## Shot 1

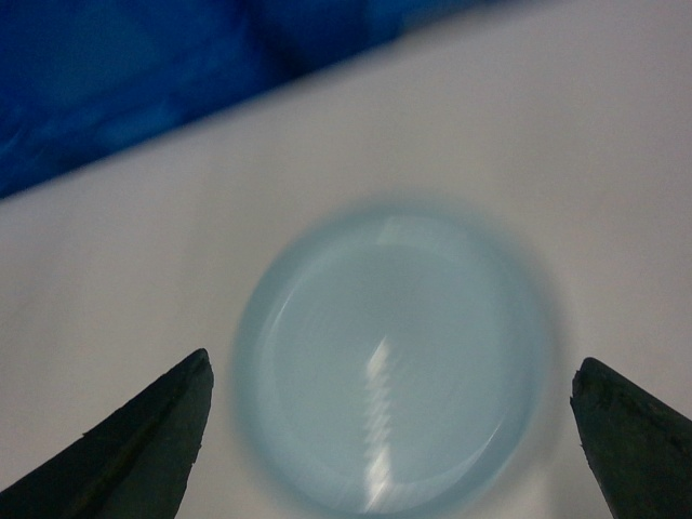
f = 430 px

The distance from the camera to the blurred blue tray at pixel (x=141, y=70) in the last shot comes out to sixteen inches.
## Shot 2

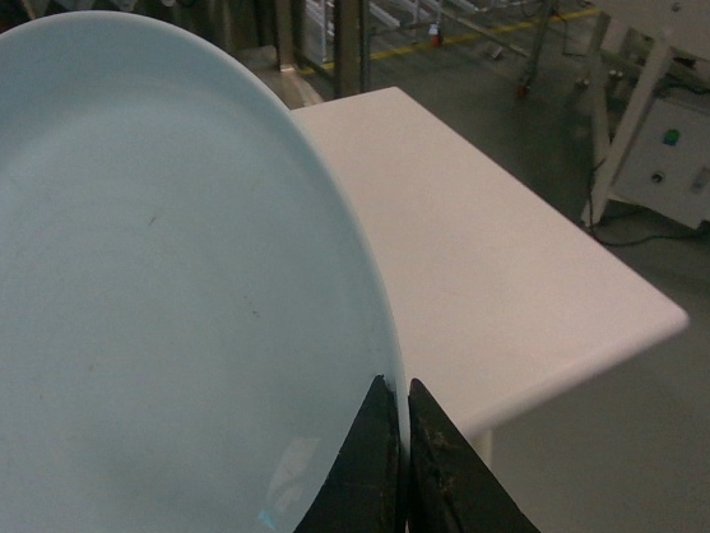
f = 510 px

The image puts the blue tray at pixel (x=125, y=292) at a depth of five inches.
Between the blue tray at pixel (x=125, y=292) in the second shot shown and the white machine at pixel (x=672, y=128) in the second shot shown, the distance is sixty-one inches.
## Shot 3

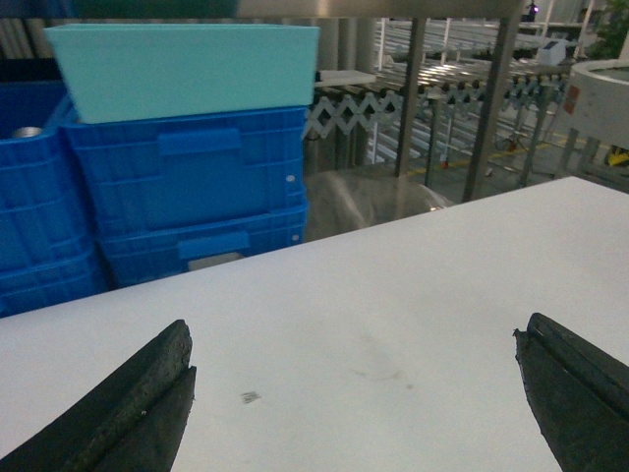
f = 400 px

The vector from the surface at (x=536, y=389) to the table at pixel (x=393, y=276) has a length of nineteen inches.
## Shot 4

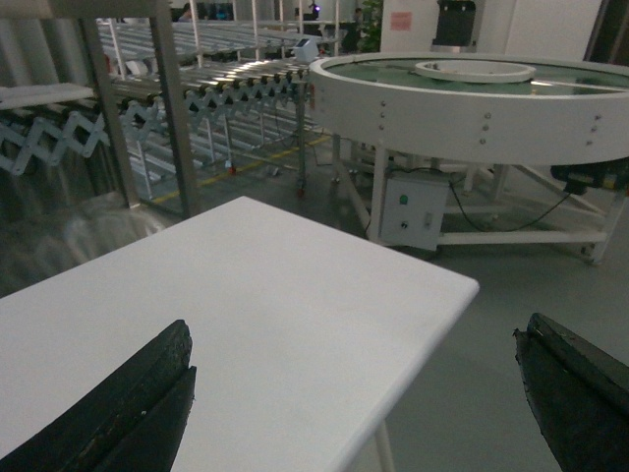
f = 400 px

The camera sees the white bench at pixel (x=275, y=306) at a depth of twenty-one inches.
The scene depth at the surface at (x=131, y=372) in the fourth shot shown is three inches.
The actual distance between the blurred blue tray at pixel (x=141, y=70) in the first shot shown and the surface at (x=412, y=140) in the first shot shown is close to twelve inches.
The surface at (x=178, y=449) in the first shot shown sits three inches from the camera.
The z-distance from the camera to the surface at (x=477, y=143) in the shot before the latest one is forty-eight inches.
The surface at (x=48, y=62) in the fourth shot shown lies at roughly seventy-four inches from the camera.
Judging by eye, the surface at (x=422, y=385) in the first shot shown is nine inches from the camera.
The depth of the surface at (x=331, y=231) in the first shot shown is eleven inches.
